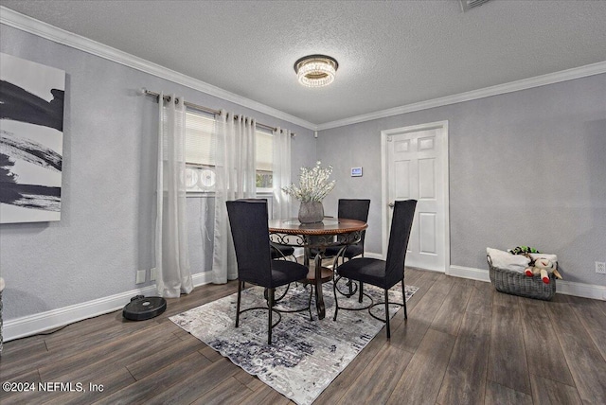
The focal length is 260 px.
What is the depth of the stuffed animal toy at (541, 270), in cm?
267.8
